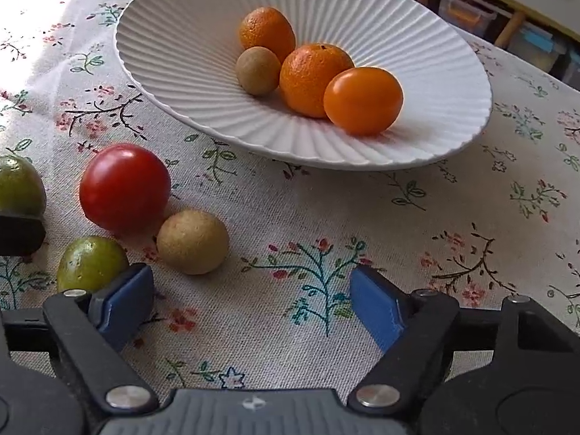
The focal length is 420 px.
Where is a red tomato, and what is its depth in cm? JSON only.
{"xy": [124, 186], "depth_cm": 15.8}
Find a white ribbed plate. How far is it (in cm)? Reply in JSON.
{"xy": [178, 45], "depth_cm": 23.0}
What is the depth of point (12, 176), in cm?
15.5
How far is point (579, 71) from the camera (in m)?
0.883
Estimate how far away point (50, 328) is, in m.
0.077
